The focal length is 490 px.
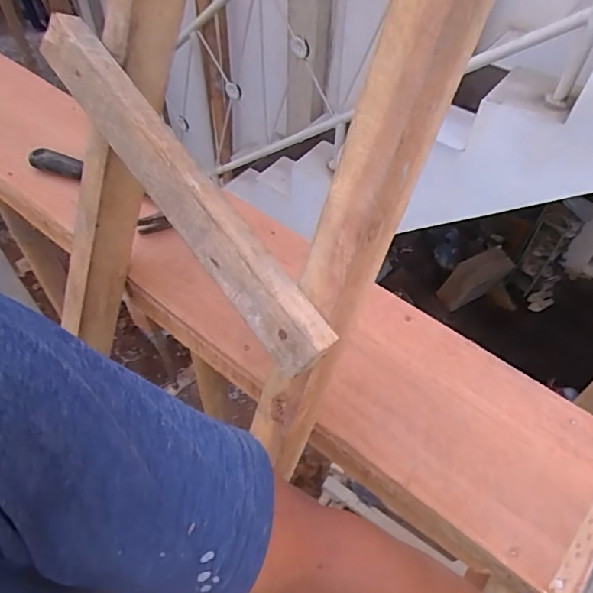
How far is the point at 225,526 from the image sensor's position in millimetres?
218

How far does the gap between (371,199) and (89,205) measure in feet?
1.029

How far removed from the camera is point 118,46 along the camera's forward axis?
1.341ft

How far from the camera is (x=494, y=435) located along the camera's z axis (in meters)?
0.466

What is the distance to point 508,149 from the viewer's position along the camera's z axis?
5.200 ft

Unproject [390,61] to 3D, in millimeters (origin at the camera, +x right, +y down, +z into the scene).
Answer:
(54, -135, 282)

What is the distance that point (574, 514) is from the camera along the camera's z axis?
0.421 m

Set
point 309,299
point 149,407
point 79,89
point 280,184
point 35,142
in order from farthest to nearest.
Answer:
point 280,184 > point 35,142 > point 79,89 > point 309,299 > point 149,407

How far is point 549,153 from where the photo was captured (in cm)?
151.9

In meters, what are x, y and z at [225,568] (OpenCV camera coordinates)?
(-0.032, 0.123, 0.218)

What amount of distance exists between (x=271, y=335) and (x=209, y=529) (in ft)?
0.522

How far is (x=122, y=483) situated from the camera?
19.0 cm

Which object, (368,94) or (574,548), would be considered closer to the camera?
(368,94)

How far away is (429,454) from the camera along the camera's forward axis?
448 millimetres

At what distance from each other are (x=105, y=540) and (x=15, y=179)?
61.0 cm

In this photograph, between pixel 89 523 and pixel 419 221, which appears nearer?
pixel 89 523

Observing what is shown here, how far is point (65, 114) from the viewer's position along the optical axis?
71.8cm

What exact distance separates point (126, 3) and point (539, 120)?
1.451 metres

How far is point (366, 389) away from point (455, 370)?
0.316 feet

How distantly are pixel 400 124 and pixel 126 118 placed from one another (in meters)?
0.221

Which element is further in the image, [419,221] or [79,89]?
[419,221]

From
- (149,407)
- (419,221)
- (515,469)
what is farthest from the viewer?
(419,221)

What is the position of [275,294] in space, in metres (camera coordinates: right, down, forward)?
(-0.015, -0.001, 0.344)
